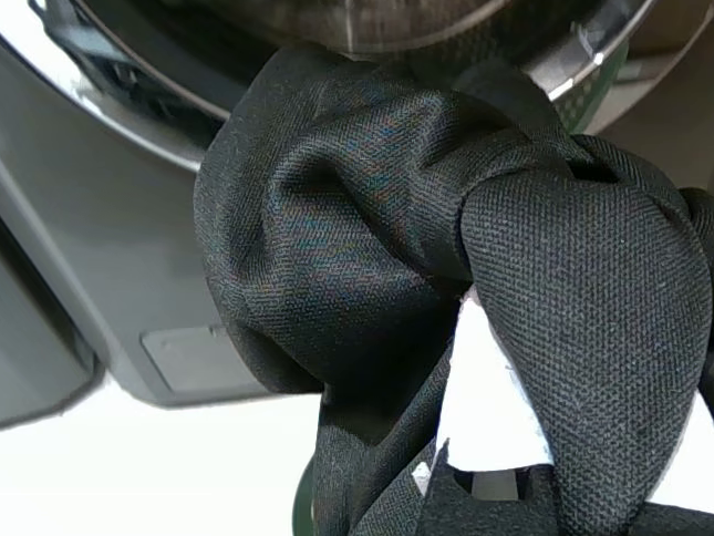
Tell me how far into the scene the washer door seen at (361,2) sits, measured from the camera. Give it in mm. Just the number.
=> 498
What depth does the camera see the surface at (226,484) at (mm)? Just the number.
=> 792
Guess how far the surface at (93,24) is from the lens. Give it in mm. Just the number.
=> 496
